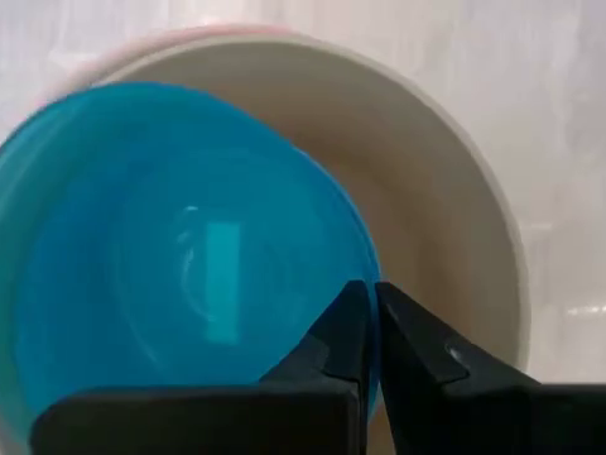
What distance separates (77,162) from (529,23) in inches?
10.89

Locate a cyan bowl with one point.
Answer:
[167, 303]

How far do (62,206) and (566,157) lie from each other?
10.78 inches

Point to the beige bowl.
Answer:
(456, 215)

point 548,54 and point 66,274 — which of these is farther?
point 548,54

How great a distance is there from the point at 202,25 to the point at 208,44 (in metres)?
0.13

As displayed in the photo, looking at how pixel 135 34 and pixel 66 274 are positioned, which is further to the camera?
pixel 135 34

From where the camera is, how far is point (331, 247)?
13.1 centimetres

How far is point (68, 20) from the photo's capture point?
246mm

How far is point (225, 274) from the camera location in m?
0.14

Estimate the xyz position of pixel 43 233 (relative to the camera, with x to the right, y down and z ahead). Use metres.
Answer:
(-0.077, 0.002, 0.128)

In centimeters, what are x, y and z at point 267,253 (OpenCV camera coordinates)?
(-1.2, 0.9, 13.6)

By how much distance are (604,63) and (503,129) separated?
0.09 meters

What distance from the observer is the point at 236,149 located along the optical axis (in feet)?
0.42

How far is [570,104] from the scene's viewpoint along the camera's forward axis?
0.25 metres

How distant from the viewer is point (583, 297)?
24.3 cm

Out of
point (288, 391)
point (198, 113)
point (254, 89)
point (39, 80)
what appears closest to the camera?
point (288, 391)

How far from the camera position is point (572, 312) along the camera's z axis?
0.24 meters

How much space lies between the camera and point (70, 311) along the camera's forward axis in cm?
13.3
